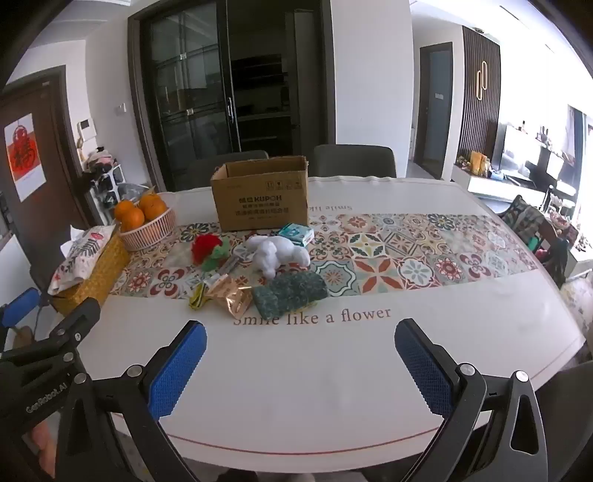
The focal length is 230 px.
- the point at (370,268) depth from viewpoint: 46.3 cm
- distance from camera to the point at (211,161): 85.2 cm
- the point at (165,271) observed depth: 49.0 cm
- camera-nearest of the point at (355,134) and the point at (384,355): The point at (384,355)
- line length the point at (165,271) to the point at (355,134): 153.8 cm
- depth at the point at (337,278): 44.7 cm
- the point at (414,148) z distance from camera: 333.8 cm
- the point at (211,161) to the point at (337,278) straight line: 74.2 cm
